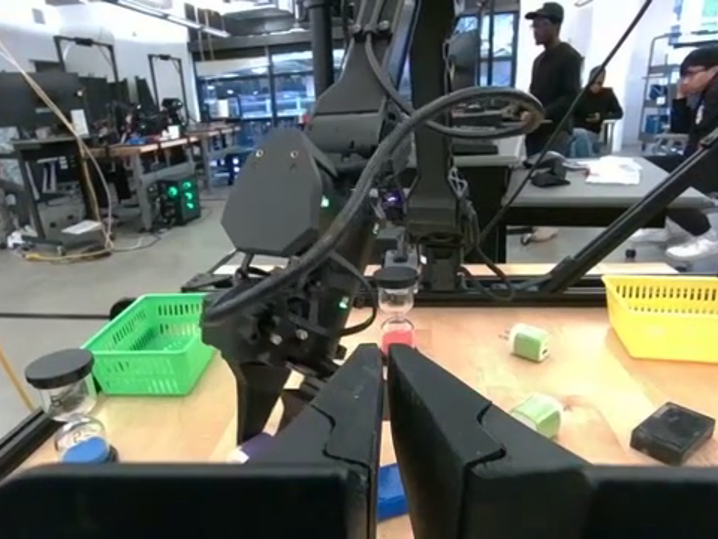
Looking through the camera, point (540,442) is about 0.064 meters away.
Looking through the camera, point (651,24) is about 4.243 meters away.
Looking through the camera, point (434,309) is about 0.649 meters away.
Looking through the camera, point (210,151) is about 4.801 meters away.
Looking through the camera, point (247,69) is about 4.461 meters away.
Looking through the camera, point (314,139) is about 0.347 meters away.
